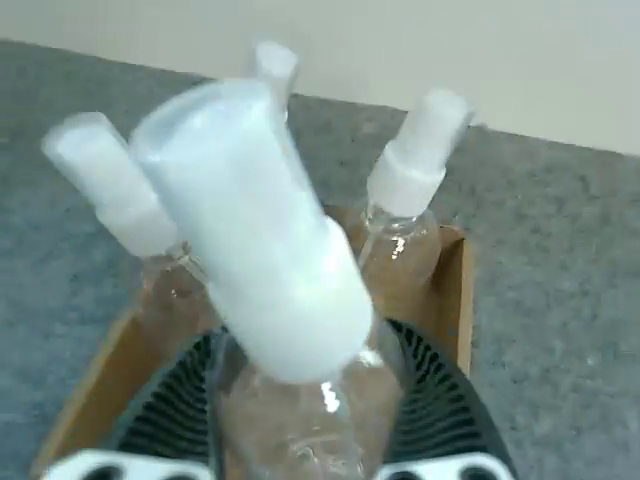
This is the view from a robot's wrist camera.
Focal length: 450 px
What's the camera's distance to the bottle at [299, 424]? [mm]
Depth: 83mm.
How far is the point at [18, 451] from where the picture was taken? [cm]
Looks like 20.5cm.
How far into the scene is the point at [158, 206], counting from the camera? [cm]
The point at [158, 206] sits about 13.7cm away.
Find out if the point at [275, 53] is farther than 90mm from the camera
Yes.
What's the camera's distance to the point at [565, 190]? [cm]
Close to 31.1cm.
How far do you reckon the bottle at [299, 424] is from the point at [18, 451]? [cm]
About 19.5cm, straight-line.
